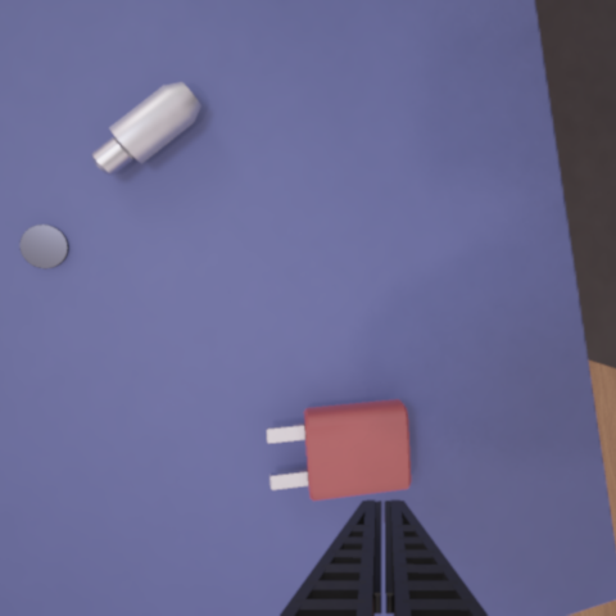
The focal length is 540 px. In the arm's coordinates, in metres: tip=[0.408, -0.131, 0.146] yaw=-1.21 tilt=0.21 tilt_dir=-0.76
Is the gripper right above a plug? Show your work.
Plug: pixel (349, 449)
Going straight down, the gripper lands at: (328, 382)
Gap right in the picture ≈ 0.007 m
Gap up in the picture ≈ -0.026 m
Picture right, in the arm's axes = (cos(yaw), sin(yaw)) = (cos(-1.21), sin(-1.21)) = (0.353, -0.936)
Picture up, in the arm's axes = (-sin(yaw), cos(yaw)) = (0.936, 0.353)
Move = gap right × picture right + gap up × picture up = 0.007 × (0.353, -0.936) + (-0.026) × (0.936, 0.353) = (-0.022, -0.016) m
New position = tip + move = (0.408, -0.131) + (-0.022, -0.016) = (0.386, -0.147) m
Length of the move = √((-0.022)² + (-0.016)²) = 0.027 m
Lined up (within 0.02 m)? 0.027 ≥ 0.02, so no
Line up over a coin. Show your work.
Coin: pixel (44, 247)
Going straight down, the gripper lands at: (328, 382)
Gap right in the picture ≈ -0.121 m
Gap up in the picture ≈ 0.066 m
Picture right, in the arm's axes = (cos(yaw), sin(yaw)) = (cos(-1.21), sin(-1.21)) = (0.353, -0.936)
Picture up, in the arm's axes = (-sin(yaw), cos(yaw)) = (0.936, 0.353)
Move = gap right × picture right + gap up × picture up = -0.121 × (0.353, -0.936) + 0.066 × (0.936, 0.353) = (0.019, 0.137) m
New position = tip + move = (0.408, -0.131) + (0.019, 0.137) = (0.427, 0.006) m
Length of the move = √(0.019² + 0.137²) = 0.138 m
Lined up to begin with (within 0.02 m)? 0.138 ≥ 0.02, so no
